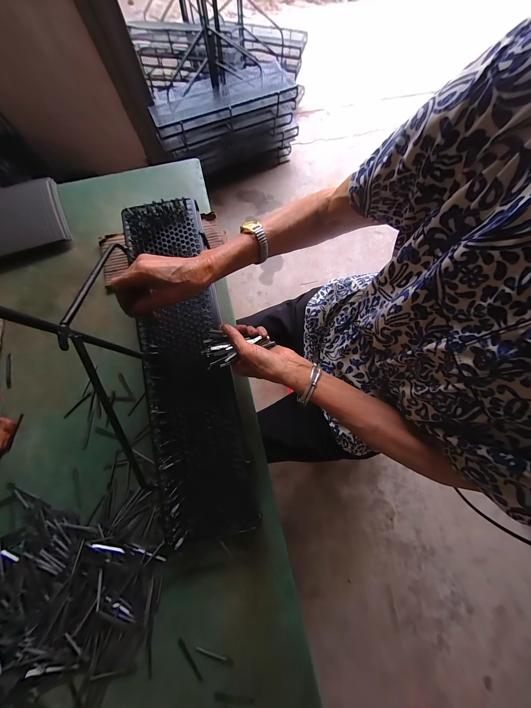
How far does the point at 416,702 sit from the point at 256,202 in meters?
2.227

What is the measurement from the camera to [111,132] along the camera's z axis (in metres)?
1.083

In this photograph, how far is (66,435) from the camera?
0.429m

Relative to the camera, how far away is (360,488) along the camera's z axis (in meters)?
0.978

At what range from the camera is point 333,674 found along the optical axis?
0.761m

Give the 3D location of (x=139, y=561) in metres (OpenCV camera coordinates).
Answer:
(-0.209, 0.345, 0.377)

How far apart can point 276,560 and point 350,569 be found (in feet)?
2.574

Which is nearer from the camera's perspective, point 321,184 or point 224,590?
point 224,590

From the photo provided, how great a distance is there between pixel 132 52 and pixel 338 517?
1.986 m

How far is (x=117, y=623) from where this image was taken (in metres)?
0.353

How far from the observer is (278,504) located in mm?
891

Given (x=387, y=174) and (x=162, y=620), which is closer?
(x=387, y=174)

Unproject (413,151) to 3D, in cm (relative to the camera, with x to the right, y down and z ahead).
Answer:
(13.2, -18.1, 20.2)

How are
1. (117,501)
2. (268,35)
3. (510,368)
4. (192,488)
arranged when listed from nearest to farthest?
1. (510,368)
2. (192,488)
3. (117,501)
4. (268,35)

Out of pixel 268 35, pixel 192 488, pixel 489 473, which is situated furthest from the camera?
pixel 268 35

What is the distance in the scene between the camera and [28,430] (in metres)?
0.429

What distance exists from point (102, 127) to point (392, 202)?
1.495 m

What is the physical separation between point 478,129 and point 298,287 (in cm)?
102.1

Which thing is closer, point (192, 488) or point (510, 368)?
point (510, 368)

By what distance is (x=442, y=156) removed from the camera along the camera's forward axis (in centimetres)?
18.8

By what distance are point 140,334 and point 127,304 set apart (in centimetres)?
9.4

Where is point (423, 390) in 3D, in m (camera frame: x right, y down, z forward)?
(0.171, 0.040, 0.247)

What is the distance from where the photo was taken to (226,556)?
1.262ft
